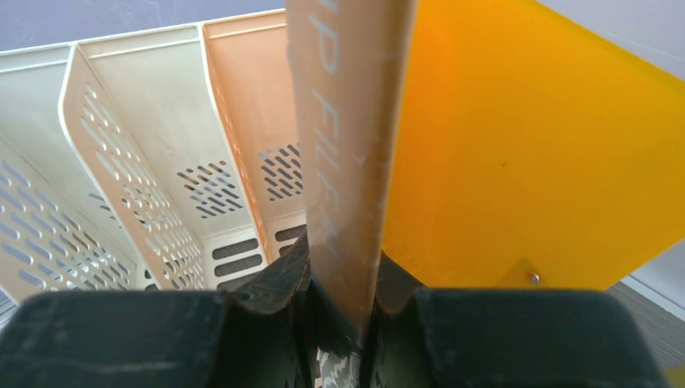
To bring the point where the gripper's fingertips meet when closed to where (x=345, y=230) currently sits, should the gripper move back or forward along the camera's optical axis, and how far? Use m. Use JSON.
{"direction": "back", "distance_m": 0.087}

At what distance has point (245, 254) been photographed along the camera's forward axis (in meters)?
0.429

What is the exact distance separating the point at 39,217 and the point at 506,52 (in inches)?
14.13

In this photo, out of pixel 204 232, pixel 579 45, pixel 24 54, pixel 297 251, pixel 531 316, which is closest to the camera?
pixel 531 316

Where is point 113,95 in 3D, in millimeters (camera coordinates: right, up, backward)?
(-180, 77, -270)

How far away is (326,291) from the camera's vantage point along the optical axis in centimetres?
8.0

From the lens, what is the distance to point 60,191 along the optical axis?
0.306 meters

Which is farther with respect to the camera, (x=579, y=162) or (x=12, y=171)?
(x=12, y=171)

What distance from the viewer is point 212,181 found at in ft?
1.233

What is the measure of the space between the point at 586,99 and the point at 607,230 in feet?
0.214

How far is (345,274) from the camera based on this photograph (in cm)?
7.1

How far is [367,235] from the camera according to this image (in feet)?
0.204

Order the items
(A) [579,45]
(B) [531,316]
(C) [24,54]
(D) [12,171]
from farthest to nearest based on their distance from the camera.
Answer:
(D) [12,171]
(C) [24,54]
(A) [579,45]
(B) [531,316]

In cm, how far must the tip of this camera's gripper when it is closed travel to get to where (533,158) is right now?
12.8

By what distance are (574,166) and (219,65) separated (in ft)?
0.836

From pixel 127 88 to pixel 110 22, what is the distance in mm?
147

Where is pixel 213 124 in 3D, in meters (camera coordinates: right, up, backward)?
(-0.123, 0.067, -0.328)

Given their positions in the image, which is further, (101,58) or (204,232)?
(204,232)

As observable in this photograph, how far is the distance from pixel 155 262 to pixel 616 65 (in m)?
0.330

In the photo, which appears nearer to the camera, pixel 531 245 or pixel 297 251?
pixel 297 251

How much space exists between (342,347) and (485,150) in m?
0.182

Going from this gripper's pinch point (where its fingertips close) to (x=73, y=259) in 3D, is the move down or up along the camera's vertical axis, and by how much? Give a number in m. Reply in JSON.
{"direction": "down", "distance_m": 0.041}

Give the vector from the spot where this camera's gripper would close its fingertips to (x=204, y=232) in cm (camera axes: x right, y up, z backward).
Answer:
(-16.9, -2.9, -27.9)

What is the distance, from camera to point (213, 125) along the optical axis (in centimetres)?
32.9

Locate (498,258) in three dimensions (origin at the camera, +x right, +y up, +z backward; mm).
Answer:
(105, -43, -236)

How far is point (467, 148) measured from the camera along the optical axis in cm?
24.2

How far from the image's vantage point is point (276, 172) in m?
0.391
